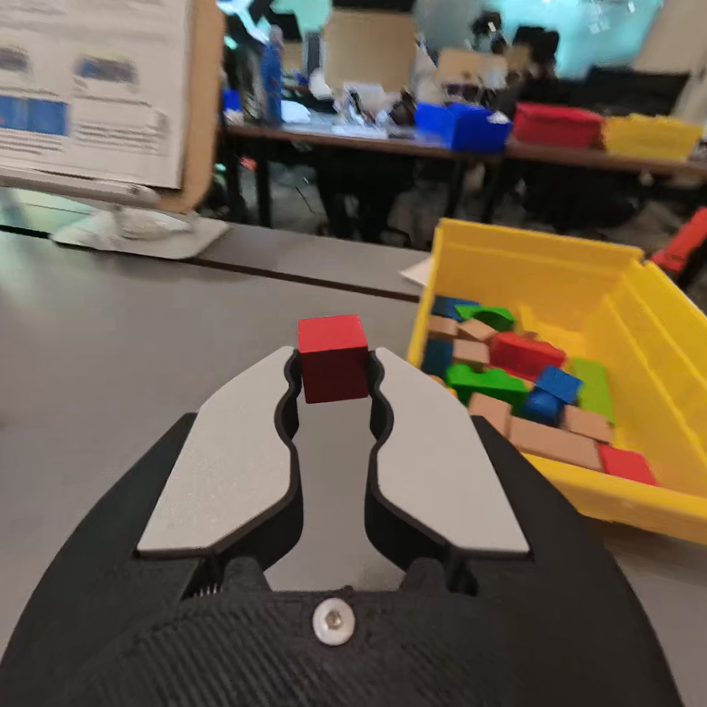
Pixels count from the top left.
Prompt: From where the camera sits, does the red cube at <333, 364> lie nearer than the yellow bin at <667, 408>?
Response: Yes.

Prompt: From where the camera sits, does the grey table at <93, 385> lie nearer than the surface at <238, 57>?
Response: Yes.

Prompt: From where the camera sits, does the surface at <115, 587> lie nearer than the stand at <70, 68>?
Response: Yes.

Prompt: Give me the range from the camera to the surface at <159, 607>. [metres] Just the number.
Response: 0.051

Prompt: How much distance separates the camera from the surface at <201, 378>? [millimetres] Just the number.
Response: 325

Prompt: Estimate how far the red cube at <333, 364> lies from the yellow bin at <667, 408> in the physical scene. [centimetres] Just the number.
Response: 28.9

